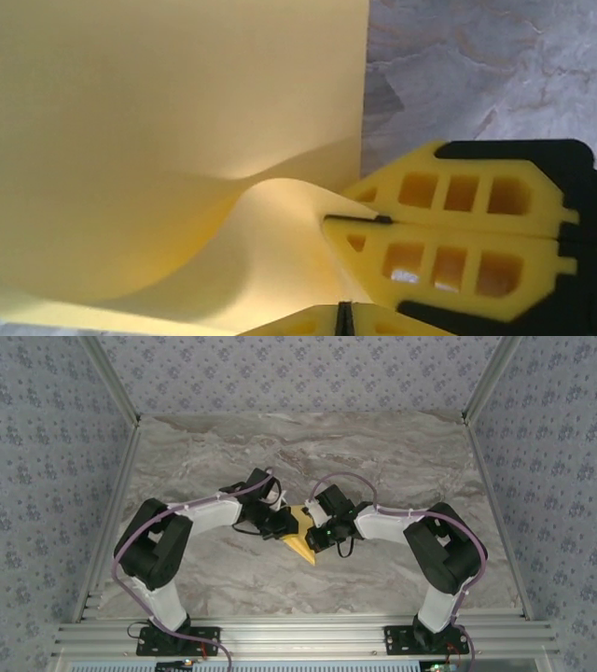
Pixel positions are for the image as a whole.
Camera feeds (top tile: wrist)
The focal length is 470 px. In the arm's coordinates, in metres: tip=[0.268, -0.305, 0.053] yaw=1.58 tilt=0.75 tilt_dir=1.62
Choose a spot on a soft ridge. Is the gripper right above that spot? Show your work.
Soft ridge: at (272, 211)
Where the gripper would land: (235, 241)
Offset right in the image ≈ 0.012 m
Offset up in the image ≈ 0.004 m
Image right, in the arm's axes = (cos(yaw), sin(yaw)) = (cos(1.58), sin(1.58)) = (-0.009, 1.000)
Image up, in the arm's axes = (-sin(yaw), cos(yaw)) = (-1.000, -0.009)
Move = offset right · image right + offset up · image up = 0.012 · (-0.009, 1.000) + 0.004 · (-1.000, -0.009) = (-0.004, 0.012) m
Goal = tip + move = (0.268, -0.305) + (-0.004, 0.012) = (0.264, -0.293) m
Length of the move = √((-0.004)² + 0.012²) = 0.013 m
Lined up (within 0.02 m)? 0.013 < 0.02, so yes
